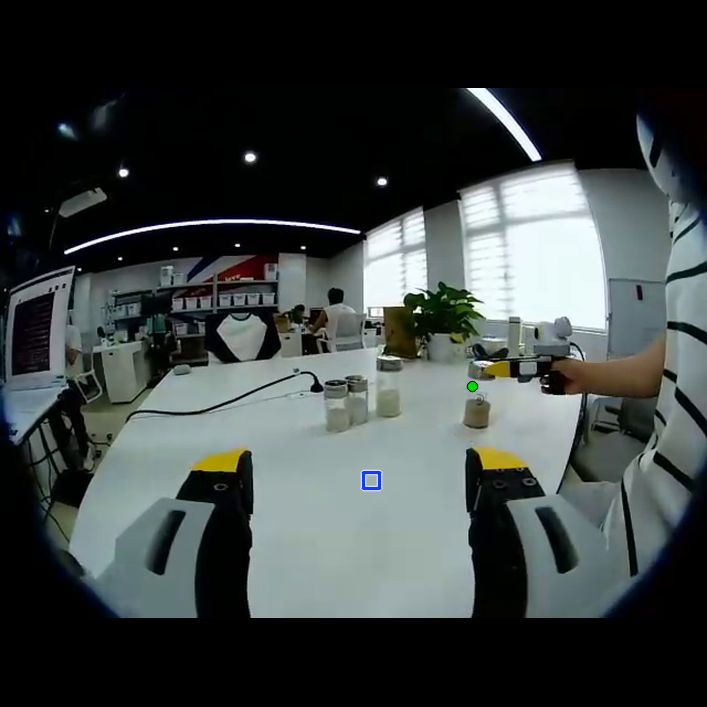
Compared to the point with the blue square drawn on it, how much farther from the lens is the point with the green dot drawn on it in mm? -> ~110 mm.
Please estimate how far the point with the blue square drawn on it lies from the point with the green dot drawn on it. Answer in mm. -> ~238 mm.
